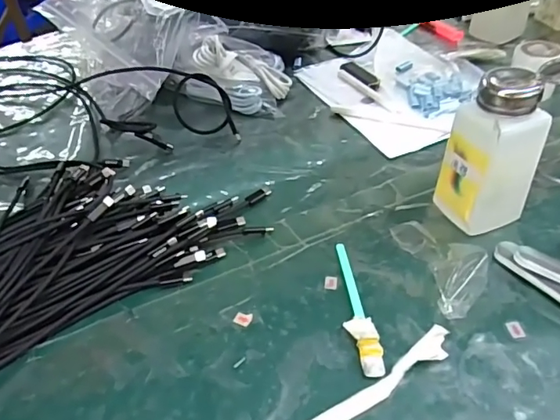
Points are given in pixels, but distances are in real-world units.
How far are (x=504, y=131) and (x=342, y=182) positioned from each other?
159 mm

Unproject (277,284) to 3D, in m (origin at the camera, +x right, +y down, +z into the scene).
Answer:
(-0.002, 0.059, 0.389)

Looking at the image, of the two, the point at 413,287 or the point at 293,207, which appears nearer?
the point at 413,287

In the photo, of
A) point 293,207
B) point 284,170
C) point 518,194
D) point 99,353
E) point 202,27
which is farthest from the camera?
point 202,27

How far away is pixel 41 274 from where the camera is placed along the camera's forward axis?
0.364m

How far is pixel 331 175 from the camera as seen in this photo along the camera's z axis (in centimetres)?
49.0

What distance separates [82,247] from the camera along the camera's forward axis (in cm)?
39.7

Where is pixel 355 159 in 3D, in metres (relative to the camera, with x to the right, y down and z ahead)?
(0.076, -0.052, 0.508)

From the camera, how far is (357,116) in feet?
1.854

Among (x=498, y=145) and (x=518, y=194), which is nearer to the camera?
(x=498, y=145)

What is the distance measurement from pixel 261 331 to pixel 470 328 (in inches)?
5.72

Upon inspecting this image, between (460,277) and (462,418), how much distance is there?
4.31 inches

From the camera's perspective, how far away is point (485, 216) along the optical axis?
403 millimetres

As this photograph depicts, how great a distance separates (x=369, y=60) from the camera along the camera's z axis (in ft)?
2.132

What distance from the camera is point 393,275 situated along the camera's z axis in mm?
393

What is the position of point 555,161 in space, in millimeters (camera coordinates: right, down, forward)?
(262, -46, 487)

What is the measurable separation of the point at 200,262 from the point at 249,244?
4.6cm

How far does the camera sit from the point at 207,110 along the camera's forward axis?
0.627 m

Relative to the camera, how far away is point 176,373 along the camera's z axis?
0.334 m

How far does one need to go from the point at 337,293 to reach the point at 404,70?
356mm

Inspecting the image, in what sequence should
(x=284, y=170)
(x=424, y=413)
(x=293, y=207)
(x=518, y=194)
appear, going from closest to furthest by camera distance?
(x=424, y=413) < (x=518, y=194) < (x=293, y=207) < (x=284, y=170)

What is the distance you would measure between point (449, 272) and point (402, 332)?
0.054 meters

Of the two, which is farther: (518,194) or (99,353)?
(518,194)
